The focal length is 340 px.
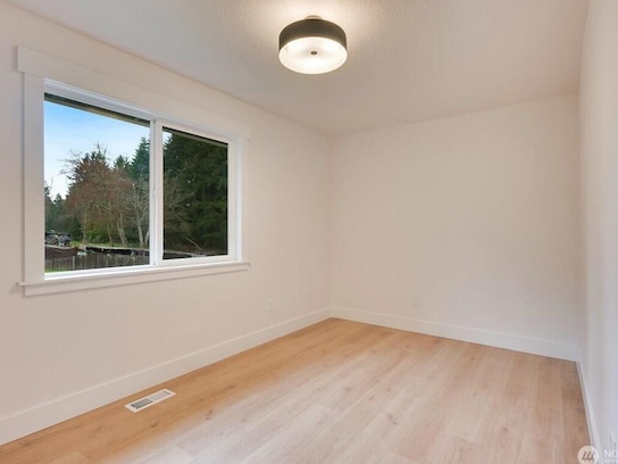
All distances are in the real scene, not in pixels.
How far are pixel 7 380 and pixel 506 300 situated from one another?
3941 mm

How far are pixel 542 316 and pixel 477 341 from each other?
663 millimetres

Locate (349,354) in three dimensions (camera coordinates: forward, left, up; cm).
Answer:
(322, -40, -118)

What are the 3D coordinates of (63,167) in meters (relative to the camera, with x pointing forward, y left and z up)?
(2.29, 1.63, 0.43)

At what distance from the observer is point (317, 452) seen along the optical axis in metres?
1.82

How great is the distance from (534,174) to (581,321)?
4.54ft

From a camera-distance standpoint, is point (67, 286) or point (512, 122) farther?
point (512, 122)

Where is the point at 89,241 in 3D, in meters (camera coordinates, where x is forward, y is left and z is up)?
(2.43, 1.54, -0.07)

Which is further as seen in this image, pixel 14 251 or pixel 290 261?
pixel 290 261

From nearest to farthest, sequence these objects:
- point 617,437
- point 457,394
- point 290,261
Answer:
point 617,437
point 457,394
point 290,261

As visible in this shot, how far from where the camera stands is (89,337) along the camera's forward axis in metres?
2.28

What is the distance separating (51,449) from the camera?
1883mm

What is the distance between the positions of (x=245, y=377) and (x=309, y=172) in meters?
2.49

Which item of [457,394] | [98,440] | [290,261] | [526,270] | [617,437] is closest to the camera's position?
[617,437]

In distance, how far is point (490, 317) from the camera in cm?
341

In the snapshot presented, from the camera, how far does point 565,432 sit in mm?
1928

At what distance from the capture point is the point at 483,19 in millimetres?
1988

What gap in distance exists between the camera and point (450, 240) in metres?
3.66

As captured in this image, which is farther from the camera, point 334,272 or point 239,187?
point 334,272

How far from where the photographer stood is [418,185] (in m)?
3.88

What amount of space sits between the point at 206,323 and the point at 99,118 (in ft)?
5.95

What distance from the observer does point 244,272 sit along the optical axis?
3.38m

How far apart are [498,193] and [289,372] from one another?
2.69m
